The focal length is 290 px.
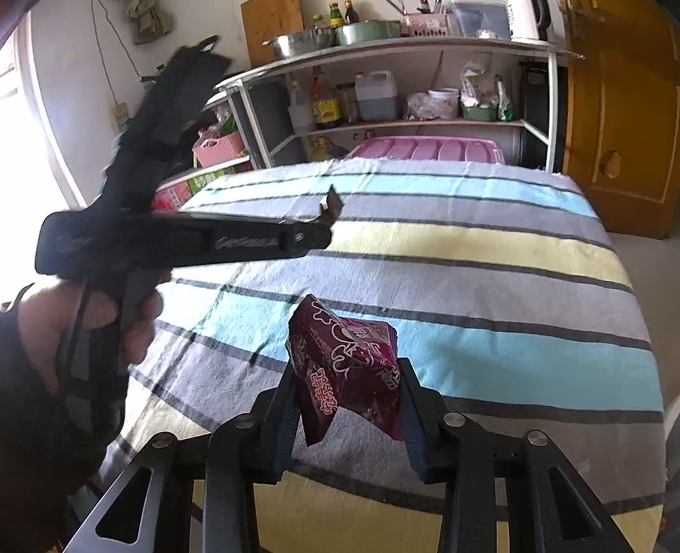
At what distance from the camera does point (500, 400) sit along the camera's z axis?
0.114 metres

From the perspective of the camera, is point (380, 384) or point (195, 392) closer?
point (380, 384)

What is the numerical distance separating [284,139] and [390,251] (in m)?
1.048

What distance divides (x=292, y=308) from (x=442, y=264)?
110 millimetres

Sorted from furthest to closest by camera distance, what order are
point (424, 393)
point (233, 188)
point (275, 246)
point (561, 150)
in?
1. point (561, 150)
2. point (233, 188)
3. point (275, 246)
4. point (424, 393)

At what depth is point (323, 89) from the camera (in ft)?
3.193

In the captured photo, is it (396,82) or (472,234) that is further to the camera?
(396,82)

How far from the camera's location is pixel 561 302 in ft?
0.468

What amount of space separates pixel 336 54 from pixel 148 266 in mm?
924

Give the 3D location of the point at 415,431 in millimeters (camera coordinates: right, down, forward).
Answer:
(23, 46, 74)

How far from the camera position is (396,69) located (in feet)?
3.129

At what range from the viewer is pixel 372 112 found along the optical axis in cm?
100.8

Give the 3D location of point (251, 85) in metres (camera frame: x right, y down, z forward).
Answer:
(-0.313, -0.677, 0.806)

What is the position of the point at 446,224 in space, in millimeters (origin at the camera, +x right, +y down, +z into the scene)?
(89, -44, 225)

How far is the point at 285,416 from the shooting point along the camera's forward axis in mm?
80

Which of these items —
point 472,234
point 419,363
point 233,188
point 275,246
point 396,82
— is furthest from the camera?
point 396,82

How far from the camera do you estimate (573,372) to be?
0.109 metres

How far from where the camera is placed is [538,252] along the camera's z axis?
17.8 centimetres

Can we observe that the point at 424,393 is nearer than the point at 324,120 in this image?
Yes

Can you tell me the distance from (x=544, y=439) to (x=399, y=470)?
70mm

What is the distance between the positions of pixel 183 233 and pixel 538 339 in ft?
0.591

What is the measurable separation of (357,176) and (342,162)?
0.195 ft

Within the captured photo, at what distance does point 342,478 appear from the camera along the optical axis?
10.5 centimetres
